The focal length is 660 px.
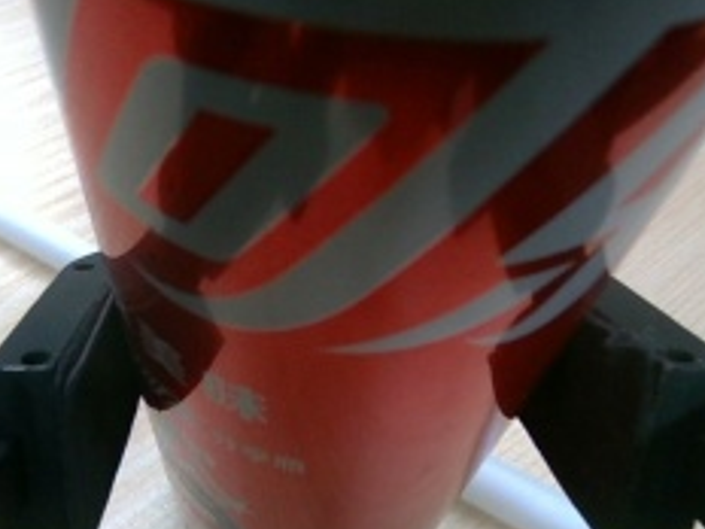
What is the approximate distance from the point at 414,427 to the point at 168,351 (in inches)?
1.07

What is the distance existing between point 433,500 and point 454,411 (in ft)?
0.083

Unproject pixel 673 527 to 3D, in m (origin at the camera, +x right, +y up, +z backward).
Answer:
(0.035, -0.029, -0.079)

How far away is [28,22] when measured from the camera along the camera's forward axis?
0.268 metres

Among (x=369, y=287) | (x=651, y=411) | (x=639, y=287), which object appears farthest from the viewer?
(x=639, y=287)

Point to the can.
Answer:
(390, 235)

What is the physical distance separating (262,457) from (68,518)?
2.2cm

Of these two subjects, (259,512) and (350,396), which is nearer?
(350,396)

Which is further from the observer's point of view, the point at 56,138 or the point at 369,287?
the point at 56,138

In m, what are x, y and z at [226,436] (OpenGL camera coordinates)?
(-0.014, -0.019, -0.073)

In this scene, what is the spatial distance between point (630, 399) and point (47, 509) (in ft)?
0.213

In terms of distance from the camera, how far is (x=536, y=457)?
17.3 cm

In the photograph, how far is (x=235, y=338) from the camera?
0.060 metres

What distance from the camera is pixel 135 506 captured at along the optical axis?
151 millimetres

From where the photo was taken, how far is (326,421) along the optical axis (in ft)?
0.222

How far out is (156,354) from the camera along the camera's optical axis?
0.068 meters

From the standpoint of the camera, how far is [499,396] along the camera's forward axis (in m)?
0.076

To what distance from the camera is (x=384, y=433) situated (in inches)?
2.79
